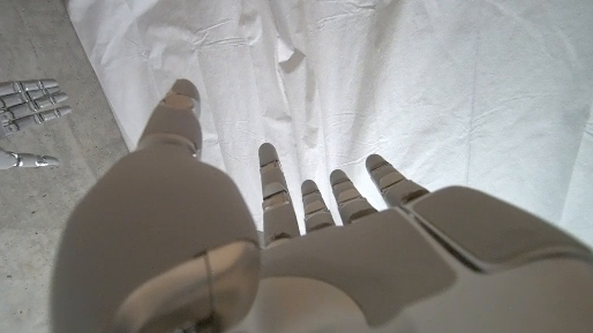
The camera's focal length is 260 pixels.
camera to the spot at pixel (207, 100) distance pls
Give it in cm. 86.8 cm
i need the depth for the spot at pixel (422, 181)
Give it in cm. 77.3 cm
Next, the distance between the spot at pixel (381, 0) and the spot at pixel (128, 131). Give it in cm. 100.9 cm
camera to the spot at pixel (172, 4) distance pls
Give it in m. 0.750 m
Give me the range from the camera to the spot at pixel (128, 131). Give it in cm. 100.7 cm
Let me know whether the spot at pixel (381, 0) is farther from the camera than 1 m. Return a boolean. false
